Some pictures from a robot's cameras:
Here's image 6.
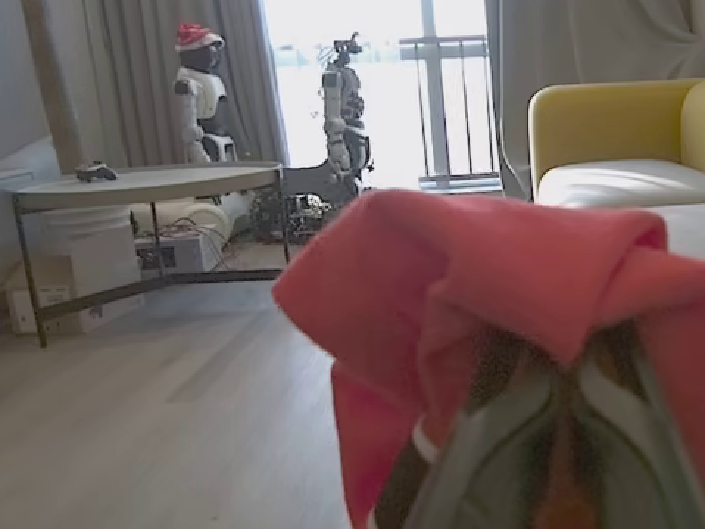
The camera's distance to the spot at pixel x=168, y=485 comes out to 151 centimeters.
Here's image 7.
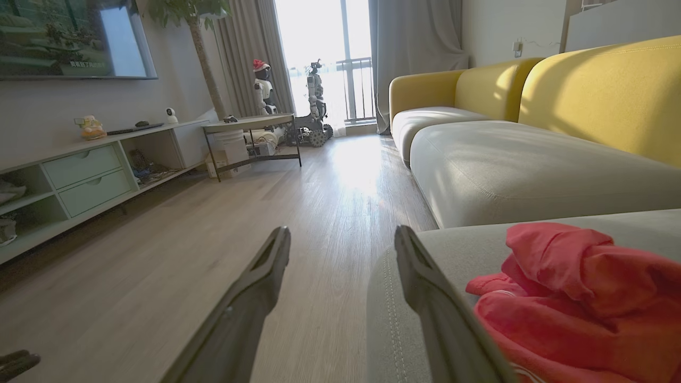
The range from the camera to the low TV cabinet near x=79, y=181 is 132 centimeters.
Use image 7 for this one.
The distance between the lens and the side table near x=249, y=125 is 213 centimeters.
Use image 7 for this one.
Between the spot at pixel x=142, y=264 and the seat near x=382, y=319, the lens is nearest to the seat near x=382, y=319.
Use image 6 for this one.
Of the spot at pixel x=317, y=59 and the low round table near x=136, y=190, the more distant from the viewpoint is the spot at pixel x=317, y=59.
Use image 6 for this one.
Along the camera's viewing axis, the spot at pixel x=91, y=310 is 258 centimeters out.
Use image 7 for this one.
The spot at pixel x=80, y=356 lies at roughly 71 centimeters from the camera.
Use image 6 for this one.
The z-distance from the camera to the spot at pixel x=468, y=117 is 389 centimeters.
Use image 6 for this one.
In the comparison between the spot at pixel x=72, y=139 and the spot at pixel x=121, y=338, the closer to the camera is the spot at pixel x=121, y=338.
